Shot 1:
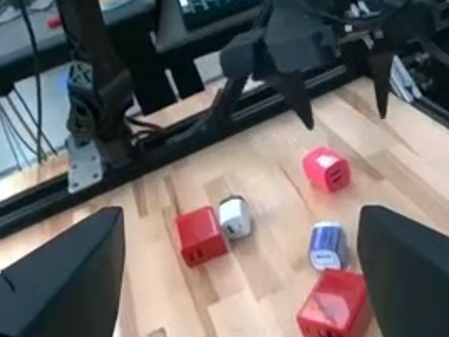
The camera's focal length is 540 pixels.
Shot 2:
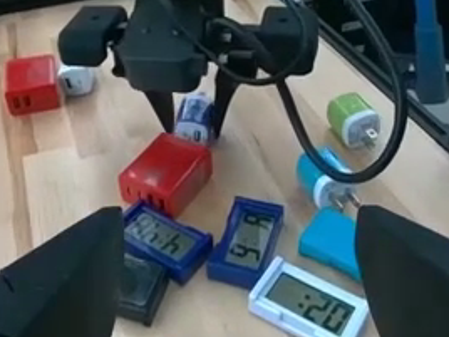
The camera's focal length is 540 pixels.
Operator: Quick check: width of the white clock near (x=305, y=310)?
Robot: 3.7 centimeters
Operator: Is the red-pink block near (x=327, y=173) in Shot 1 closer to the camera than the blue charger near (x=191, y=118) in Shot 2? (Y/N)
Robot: N
